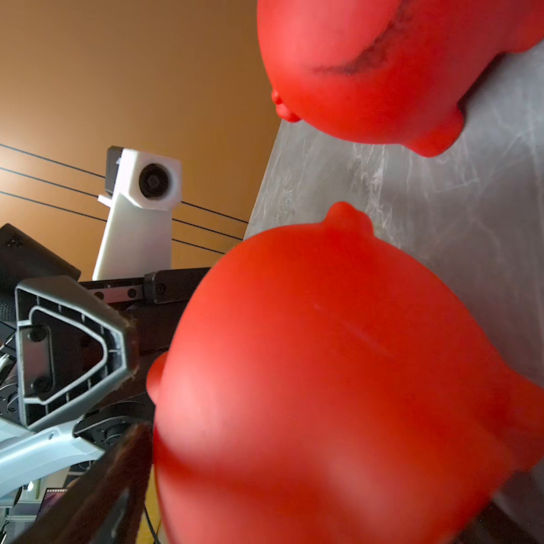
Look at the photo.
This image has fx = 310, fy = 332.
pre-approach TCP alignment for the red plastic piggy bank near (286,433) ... Right 2mm / up 28mm
